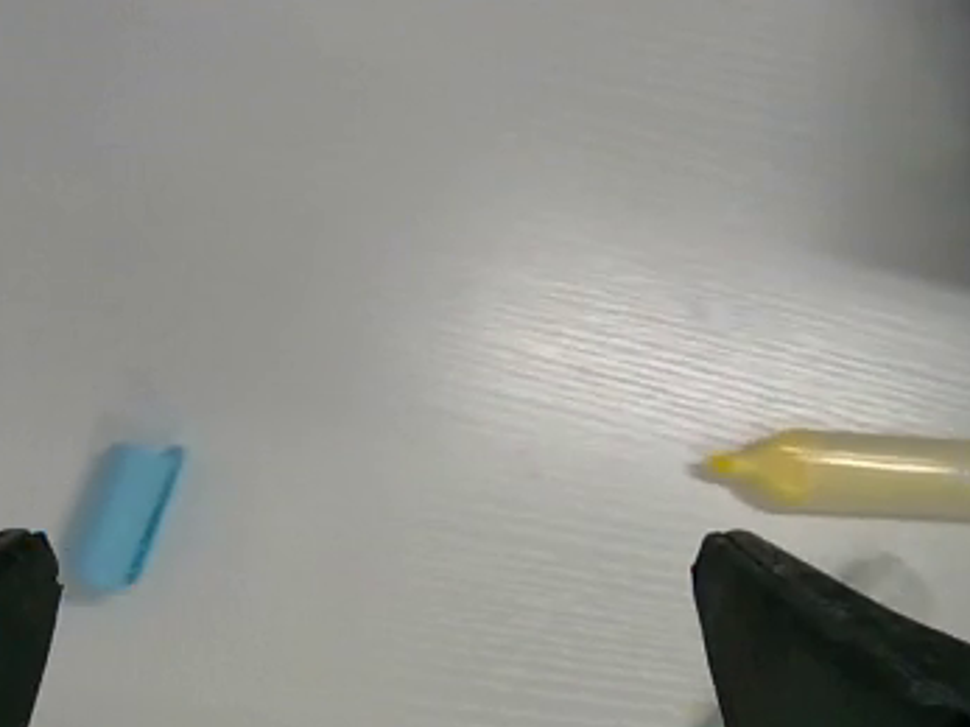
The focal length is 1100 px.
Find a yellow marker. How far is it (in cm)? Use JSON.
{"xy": [792, 471], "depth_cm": 32.0}
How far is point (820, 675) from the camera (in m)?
0.11
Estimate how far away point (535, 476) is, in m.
0.32
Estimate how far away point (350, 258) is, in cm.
32.2
